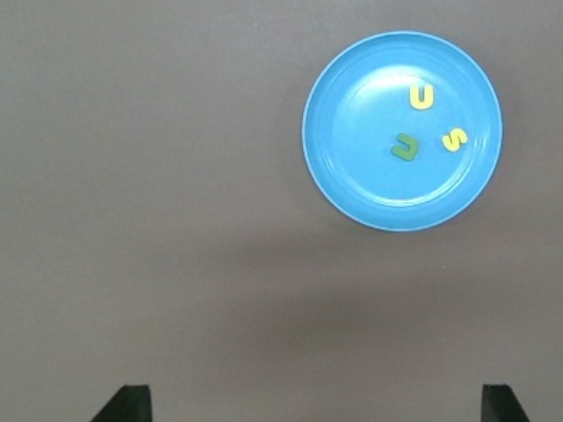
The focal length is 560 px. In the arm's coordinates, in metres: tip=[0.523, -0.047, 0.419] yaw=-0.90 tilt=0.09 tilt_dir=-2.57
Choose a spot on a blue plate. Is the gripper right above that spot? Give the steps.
Blue plate: at (358, 171)
Where the gripper would land: (347, 172)
Offset right in the image ≈ 0.011 m
Offset up in the image ≈ 0.001 m
Image right, in the arm's axes = (cos(yaw), sin(yaw)) = (cos(-0.90), sin(-0.90)) = (0.622, -0.783)
Image up, in the arm's axes = (-sin(yaw), cos(yaw)) = (0.783, 0.622)
Move = offset right × image right + offset up × image up = 0.011 × (0.622, -0.783) + 0.001 × (0.783, 0.622) = (0.008, -0.008) m
Goal = tip + move = (0.523, -0.047) + (0.008, -0.008) = (0.531, -0.055) m
Length of the move = √(0.008² + (-0.008)²) = 0.011 m
Lined up (within 0.02 m)? 0.011 < 0.02, so yes
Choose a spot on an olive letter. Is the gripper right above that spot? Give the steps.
Olive letter: at (404, 145)
Where the gripper would land: (347, 172)
Offset right in the image ≈ 0.058 m
Offset up in the image ≈ 0.027 m
Image right, in the arm's axes = (cos(yaw), sin(yaw)) = (cos(-0.90), sin(-0.90)) = (0.622, -0.783)
Image up, in the arm's axes = (-sin(yaw), cos(yaw)) = (0.783, 0.622)
Move = offset right × image right + offset up × image up = 0.058 × (0.622, -0.783) + 0.027 × (0.783, 0.622) = (0.057, -0.029) m
Goal = tip + move = (0.523, -0.047) + (0.057, -0.029) = (0.580, -0.076) m
Length of the move = √(0.057² + (-0.029)²) = 0.064 m
Lined up (within 0.02 m)? 0.064 ≥ 0.02, so no
